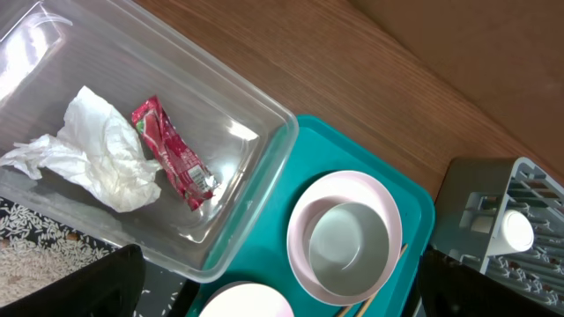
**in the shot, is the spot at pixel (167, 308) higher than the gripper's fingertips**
no

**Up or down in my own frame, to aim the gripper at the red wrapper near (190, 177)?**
down

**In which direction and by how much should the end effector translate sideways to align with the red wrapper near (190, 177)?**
10.9 cm left

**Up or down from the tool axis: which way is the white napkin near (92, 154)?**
down

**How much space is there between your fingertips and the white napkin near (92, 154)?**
~27.1 cm

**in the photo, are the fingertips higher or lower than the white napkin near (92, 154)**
lower

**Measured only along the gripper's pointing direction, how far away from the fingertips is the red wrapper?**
~22.3 cm

